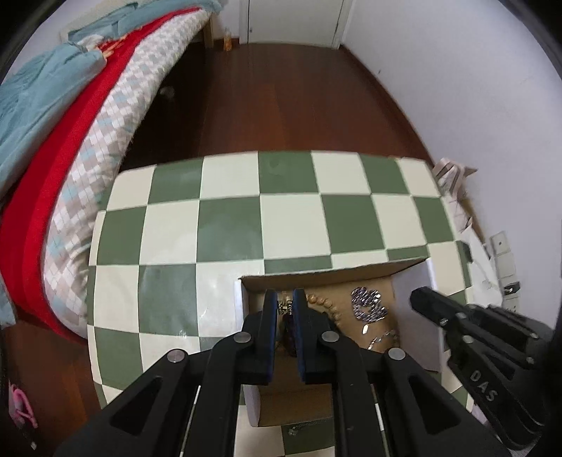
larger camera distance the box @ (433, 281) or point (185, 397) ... The box @ (433, 281)
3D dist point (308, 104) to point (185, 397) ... 1.25 m
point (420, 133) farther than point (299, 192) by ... 0.64 m
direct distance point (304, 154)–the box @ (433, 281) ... 0.24 m
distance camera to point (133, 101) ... 0.34 m
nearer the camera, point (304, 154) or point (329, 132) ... Point (304, 154)
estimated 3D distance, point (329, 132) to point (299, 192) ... 0.84 m
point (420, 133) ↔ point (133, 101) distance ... 1.28 m
